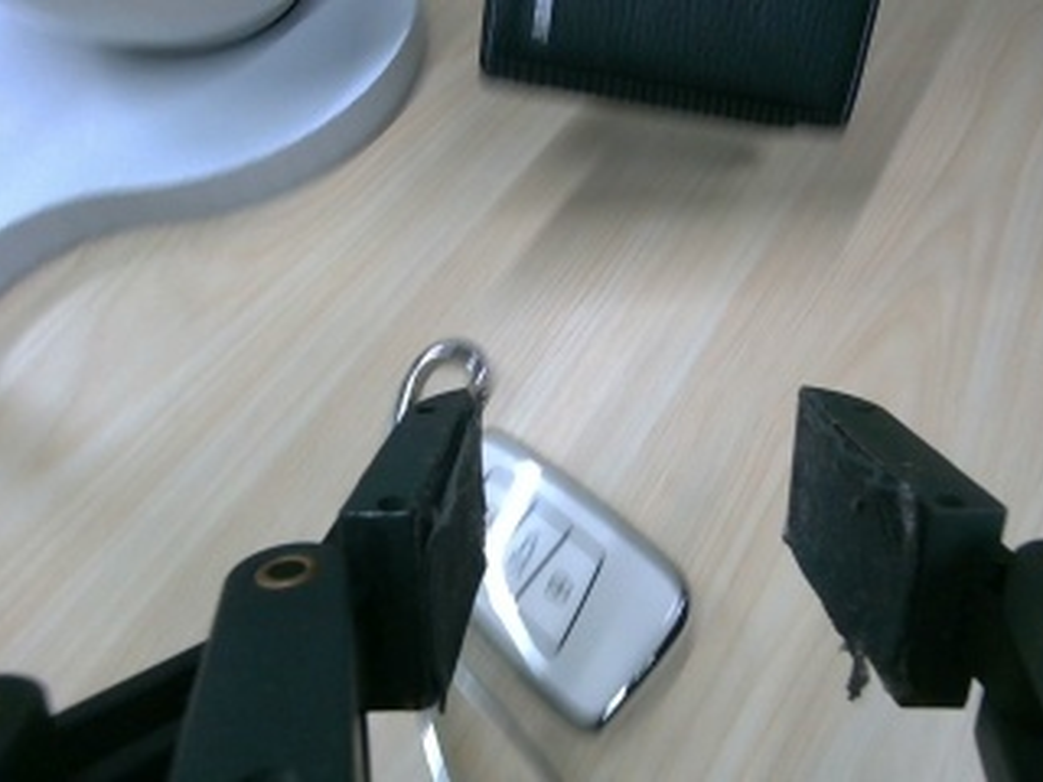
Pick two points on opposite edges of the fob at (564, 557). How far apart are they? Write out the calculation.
Physical size ≈ 3.7 cm
Opposite edges: (493, 642), (605, 510)
Size in pixels = √((605 - 493)² + (642 - 510)²) = 173 px
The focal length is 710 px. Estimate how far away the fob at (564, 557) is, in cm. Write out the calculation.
Depth = focal length · physical size / size in pixels = 710 · 3.7 / 173 = 15.2 cm
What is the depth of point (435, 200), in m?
0.23
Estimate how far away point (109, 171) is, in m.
0.22
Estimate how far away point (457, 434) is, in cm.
9.1
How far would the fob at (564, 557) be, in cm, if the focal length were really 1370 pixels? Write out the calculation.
Depth = focal length · physical size / size in pixels = 1370 · 3.7 / 173 = 29.3 cm
